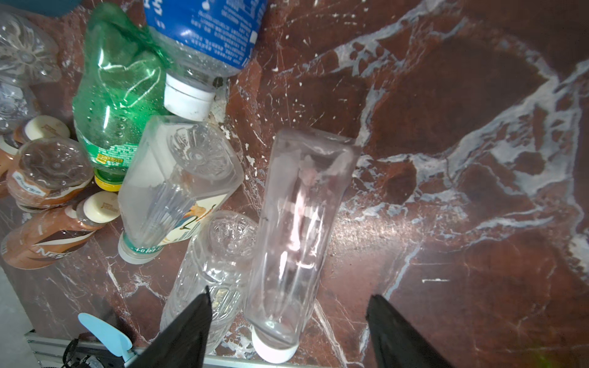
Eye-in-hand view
If a waterline drawn on the image rose steadily from its bottom edge, which of the brown bottle at [60, 229] or the green bottle at [119, 97] would it reach last?
the green bottle
Does the brown bottle at [60, 229] come after or before the image centre in a left-to-right scan?
before
Using clock directions with 12 straight ahead, is the brown bottle at [60, 229] nearer 9 o'clock or 3 o'clock for someone in front of the camera facing it?
3 o'clock
As the wrist camera sees it, which direction, right or left, brings the gripper toward contact with the green bottle at [119, 97]?
left
